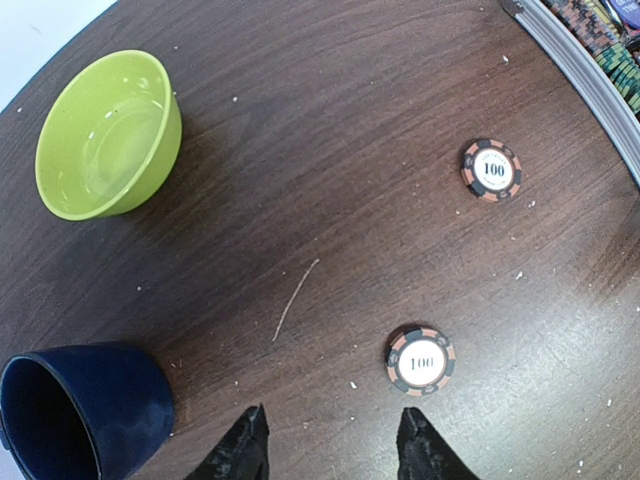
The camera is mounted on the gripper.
**Find the difference in distance from the camera, point (217, 23) versus point (538, 397). (Unit: cm)**
4.2

**What's the distance to point (175, 232) from the camera position? (Unit: cm)**
20.4

**Tell me: point (243, 447) or point (444, 332), which is nearer the camera?**
point (243, 447)

